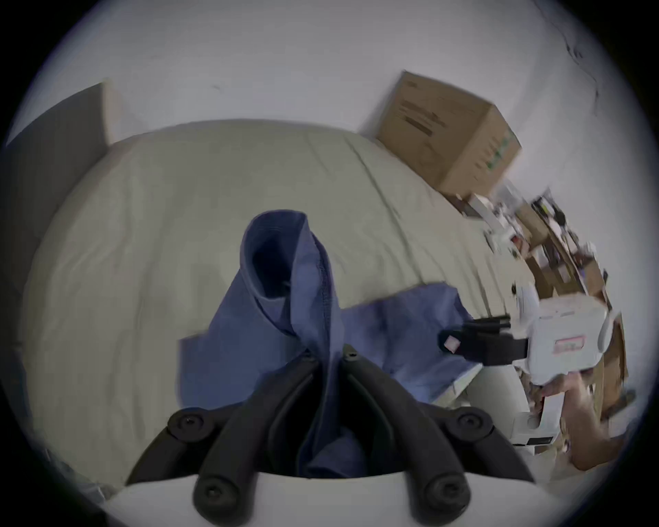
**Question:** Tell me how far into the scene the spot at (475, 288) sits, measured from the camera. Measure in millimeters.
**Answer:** The spot at (475, 288) sits 400mm from the camera.

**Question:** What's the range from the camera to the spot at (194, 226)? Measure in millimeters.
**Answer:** Looking through the camera, the spot at (194, 226) is about 279mm away.

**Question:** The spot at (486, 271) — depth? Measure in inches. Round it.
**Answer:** The spot at (486, 271) is at a depth of 18in.

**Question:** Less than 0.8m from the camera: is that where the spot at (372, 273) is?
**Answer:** yes

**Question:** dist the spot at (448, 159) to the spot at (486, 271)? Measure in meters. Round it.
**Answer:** From the spot at (448, 159) to the spot at (486, 271) it is 0.50m.

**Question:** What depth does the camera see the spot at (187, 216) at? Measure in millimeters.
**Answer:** The z-distance from the camera to the spot at (187, 216) is 287mm.

